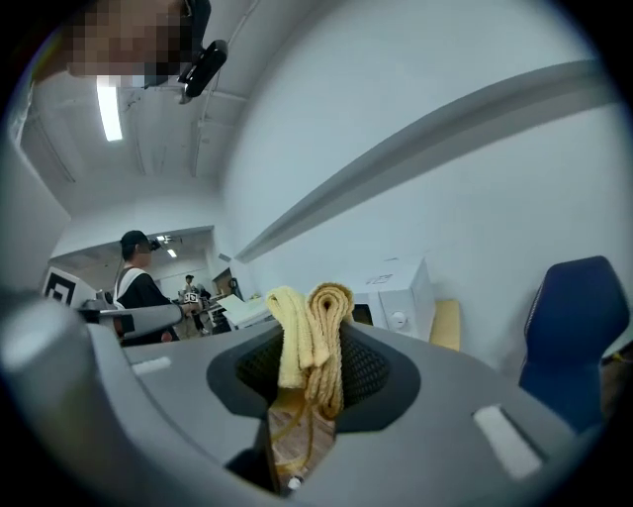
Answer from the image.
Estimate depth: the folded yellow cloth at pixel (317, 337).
89 mm
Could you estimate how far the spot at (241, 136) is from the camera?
1483 mm
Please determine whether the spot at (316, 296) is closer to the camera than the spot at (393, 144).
Yes
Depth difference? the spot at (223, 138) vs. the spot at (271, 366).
1674 mm
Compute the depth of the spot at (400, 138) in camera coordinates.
503 mm
